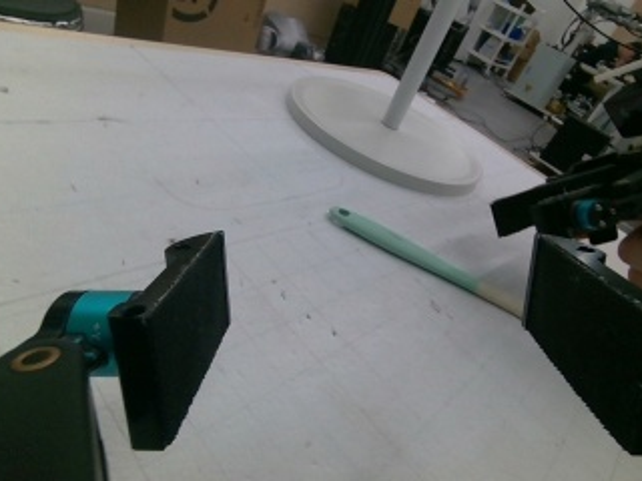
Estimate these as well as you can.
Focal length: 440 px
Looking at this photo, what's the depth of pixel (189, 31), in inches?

I'd estimate 65.5 in.

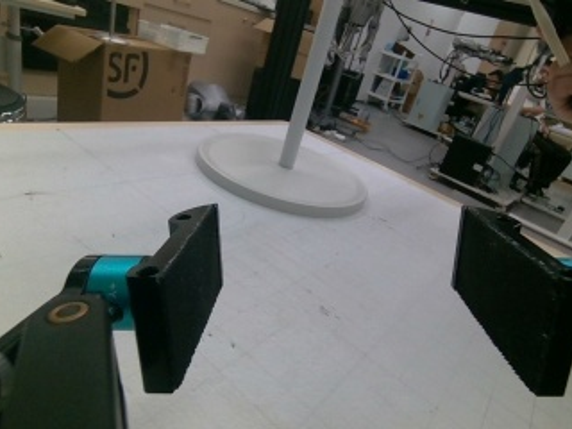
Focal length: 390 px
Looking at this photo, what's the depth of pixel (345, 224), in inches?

I'd estimate 15.7 in.

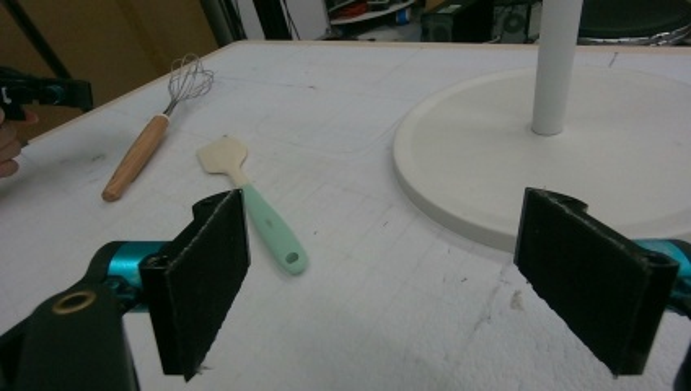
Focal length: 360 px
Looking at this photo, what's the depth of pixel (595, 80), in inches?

I'd estimate 10.6 in.

